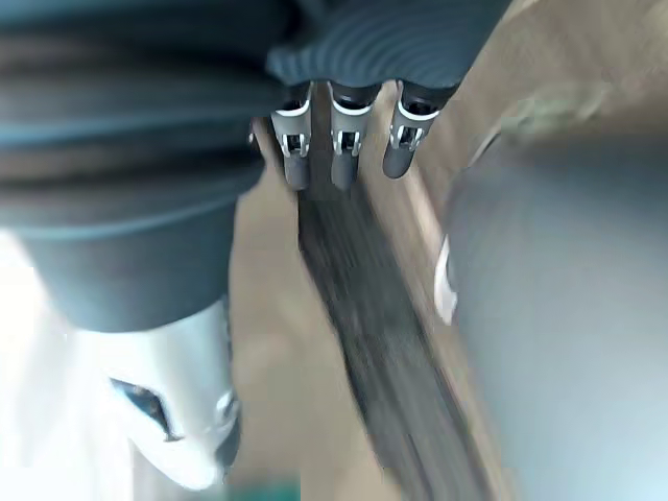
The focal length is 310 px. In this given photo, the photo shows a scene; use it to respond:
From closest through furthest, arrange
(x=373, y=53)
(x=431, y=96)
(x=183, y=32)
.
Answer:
(x=183, y=32) → (x=373, y=53) → (x=431, y=96)

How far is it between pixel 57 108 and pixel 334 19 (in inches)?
1.67

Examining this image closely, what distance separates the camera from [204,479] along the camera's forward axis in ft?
0.251

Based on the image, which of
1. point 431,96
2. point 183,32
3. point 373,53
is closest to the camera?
point 183,32

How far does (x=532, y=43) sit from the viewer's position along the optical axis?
0.446 meters

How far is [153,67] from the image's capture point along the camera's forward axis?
39mm

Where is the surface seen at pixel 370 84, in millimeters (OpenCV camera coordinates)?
(10, -40, 70)

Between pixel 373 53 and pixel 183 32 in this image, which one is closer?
pixel 183 32

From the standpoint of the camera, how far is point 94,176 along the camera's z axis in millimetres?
43

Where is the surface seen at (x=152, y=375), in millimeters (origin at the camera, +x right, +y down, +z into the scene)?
(-34, 22, 62)

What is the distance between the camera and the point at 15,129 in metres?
0.038

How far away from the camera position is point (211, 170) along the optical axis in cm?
5.1

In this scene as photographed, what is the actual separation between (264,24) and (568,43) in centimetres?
56.7

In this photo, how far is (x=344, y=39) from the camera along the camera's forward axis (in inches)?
2.15

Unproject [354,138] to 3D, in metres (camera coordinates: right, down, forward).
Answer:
(0.014, -0.060, 0.152)

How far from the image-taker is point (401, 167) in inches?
6.52

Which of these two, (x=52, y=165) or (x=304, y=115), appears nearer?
(x=52, y=165)

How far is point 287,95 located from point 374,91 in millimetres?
80

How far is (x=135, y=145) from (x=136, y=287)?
0.076 feet

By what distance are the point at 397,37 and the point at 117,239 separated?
6.0cm

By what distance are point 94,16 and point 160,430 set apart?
71 mm

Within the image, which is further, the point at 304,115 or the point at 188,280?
the point at 304,115

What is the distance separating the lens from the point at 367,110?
0.450ft
